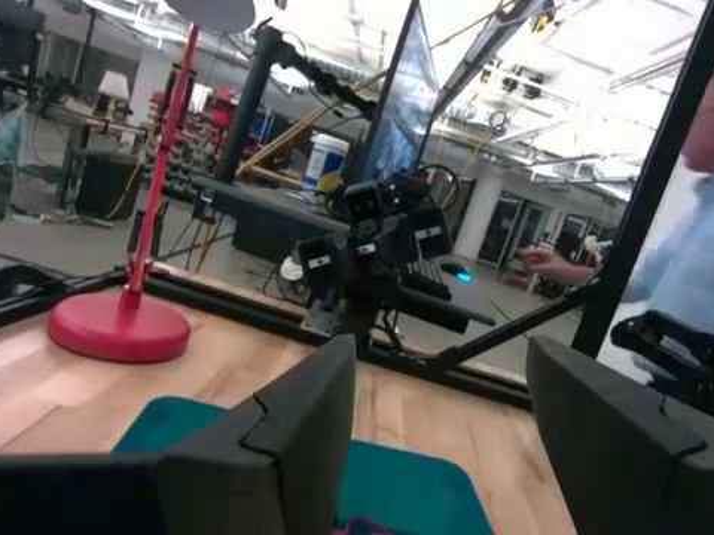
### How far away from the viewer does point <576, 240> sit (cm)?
Its depth is about 440 centimeters.

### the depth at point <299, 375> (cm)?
Looks like 8 centimeters.

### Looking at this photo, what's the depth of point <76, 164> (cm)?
It's 377 centimeters away.

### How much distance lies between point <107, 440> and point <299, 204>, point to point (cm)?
About 88 centimeters apart.

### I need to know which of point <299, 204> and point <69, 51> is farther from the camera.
Point <69, 51> is further.

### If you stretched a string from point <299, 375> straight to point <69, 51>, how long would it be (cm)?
Roughly 474 centimeters in a straight line.

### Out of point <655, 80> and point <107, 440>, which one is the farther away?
Farther: point <655, 80>

